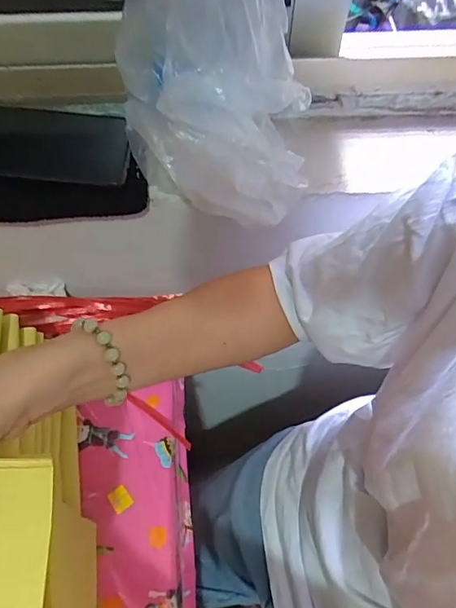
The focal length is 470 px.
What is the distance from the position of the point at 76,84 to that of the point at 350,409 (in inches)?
18.09

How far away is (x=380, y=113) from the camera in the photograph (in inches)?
19.04

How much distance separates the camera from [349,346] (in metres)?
0.361

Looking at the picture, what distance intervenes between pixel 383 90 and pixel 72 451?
1.509 feet

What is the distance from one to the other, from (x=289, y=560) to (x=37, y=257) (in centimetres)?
42.5

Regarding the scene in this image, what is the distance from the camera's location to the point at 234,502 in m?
0.578

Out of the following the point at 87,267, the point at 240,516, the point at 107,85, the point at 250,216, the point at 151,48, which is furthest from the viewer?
the point at 240,516

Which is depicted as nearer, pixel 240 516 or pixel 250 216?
pixel 250 216

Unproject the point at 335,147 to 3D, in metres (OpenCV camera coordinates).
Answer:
(0.105, -0.152, 0.467)

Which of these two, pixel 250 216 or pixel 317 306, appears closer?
pixel 317 306

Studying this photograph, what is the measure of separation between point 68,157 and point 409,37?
43.4cm

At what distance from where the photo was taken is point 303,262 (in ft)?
1.213

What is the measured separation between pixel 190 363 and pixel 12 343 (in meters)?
0.197

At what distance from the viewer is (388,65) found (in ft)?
1.457

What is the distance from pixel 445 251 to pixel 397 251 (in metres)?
0.029

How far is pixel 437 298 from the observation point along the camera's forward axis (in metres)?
0.296

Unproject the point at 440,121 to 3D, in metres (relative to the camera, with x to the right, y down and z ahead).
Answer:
(0.219, -0.186, 0.490)

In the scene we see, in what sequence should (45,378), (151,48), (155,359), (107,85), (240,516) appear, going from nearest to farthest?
(45,378) → (155,359) → (151,48) → (107,85) → (240,516)

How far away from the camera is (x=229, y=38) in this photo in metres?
0.323

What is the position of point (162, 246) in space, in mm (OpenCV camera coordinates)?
(-67, -58, 485)

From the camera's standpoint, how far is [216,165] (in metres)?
0.358

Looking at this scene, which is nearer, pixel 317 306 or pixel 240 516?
pixel 317 306

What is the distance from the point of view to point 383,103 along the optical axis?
47.5 cm
